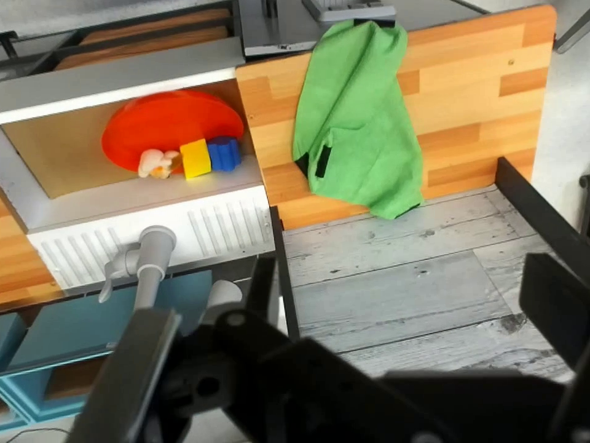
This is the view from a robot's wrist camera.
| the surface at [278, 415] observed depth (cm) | 9.7 |
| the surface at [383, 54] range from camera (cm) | 50.9 |
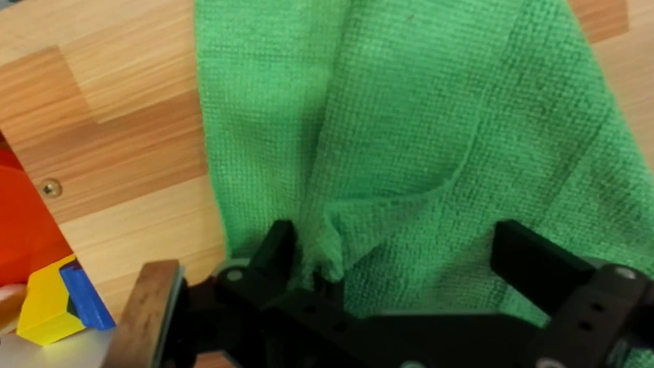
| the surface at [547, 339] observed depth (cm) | 7.6 |
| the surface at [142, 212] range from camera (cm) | 15.7 |
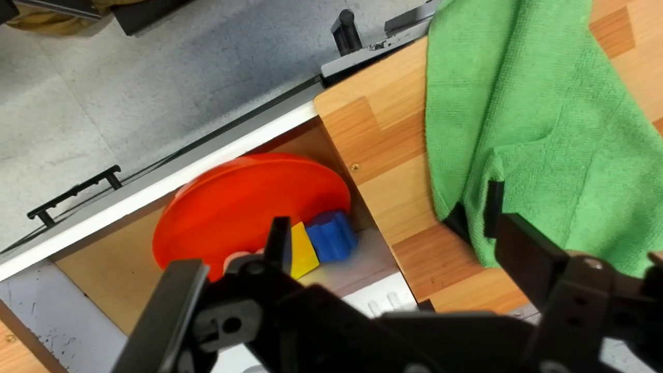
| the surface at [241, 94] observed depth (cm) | 82.3 |
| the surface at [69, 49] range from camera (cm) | 78.8 |
